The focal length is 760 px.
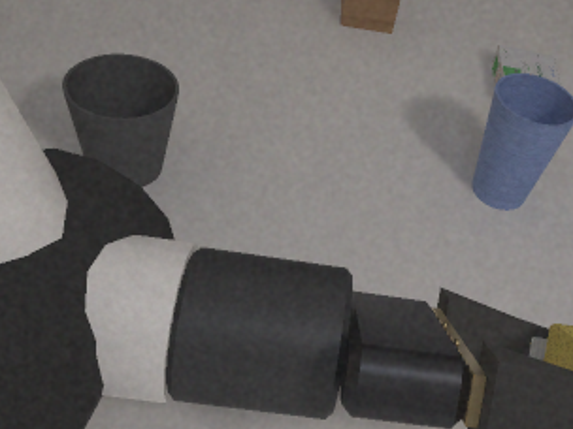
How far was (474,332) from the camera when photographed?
409 mm

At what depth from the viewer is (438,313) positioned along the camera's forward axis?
0.413 meters

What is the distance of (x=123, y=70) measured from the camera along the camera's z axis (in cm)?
65.2

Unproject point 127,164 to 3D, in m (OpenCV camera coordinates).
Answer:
(-0.125, -0.040, 0.629)

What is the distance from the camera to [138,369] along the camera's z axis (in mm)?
338

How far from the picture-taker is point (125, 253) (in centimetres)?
34.9

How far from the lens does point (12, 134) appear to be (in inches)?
12.96

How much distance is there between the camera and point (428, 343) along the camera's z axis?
0.325 m

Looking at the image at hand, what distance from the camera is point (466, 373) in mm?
306

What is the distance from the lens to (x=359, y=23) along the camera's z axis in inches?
34.64
